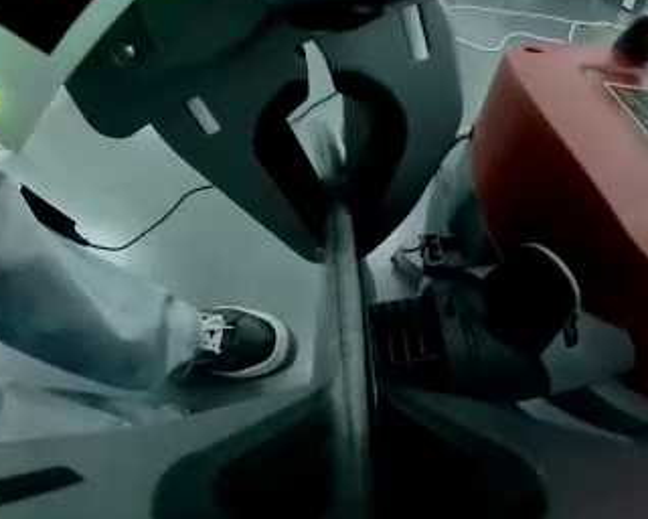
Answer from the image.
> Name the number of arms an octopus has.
An octopus has eight arms.
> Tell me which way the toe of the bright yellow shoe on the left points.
The shoe on the left is black with a white sole, not yellow, and its toe points to the right.
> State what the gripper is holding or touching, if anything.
Nothing that can be clearly seen
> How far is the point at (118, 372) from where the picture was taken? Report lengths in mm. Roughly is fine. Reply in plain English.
375 mm from the camera.
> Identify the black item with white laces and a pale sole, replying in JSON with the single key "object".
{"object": "shoe"}
